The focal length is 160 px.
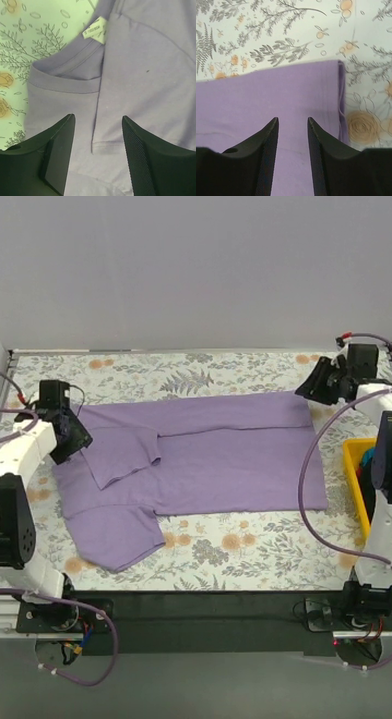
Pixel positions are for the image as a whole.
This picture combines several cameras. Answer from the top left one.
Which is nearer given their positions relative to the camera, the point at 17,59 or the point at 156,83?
the point at 17,59

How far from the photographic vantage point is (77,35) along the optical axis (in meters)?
0.19

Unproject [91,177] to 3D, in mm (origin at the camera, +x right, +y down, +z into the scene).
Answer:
(-11, 133, 264)

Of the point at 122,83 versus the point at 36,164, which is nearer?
the point at 36,164

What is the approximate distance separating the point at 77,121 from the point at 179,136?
169 millimetres

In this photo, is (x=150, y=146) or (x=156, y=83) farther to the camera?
(x=156, y=83)

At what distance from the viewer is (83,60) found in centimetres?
19.7

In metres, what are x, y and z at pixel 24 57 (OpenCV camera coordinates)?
(-0.086, -0.047, 0.186)

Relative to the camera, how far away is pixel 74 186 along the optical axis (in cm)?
26.5

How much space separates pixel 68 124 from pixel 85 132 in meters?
0.11

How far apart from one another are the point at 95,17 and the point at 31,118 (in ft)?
0.49

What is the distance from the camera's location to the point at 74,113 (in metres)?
0.21

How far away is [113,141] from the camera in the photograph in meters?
0.24

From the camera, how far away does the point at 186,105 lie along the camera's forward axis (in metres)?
0.24

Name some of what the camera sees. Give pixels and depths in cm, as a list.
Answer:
- ribbed collar (69, 61): 19.5 cm
- small white label (95, 33): 18.8 cm

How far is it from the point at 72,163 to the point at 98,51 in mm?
170

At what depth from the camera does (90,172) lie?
260 mm

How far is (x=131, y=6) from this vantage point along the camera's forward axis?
7.24 inches
